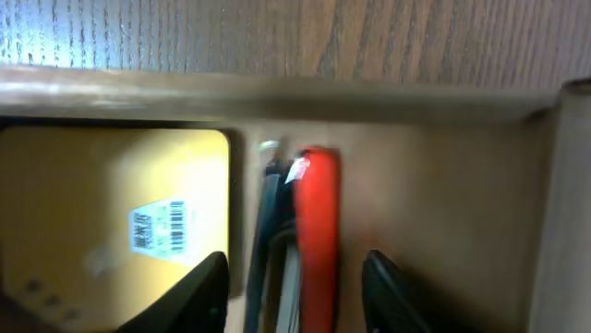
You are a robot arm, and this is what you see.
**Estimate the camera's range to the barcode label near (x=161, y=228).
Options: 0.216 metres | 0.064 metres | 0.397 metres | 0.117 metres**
0.117 metres

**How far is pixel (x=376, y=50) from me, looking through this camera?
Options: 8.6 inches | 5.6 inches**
5.6 inches

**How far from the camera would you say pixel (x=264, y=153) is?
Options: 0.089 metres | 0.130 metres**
0.130 metres

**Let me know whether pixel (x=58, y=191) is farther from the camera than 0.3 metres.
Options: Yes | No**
No

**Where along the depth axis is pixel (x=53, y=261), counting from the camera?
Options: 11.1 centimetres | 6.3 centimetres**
11.1 centimetres

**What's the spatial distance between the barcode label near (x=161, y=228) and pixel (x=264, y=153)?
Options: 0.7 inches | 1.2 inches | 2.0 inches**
2.0 inches

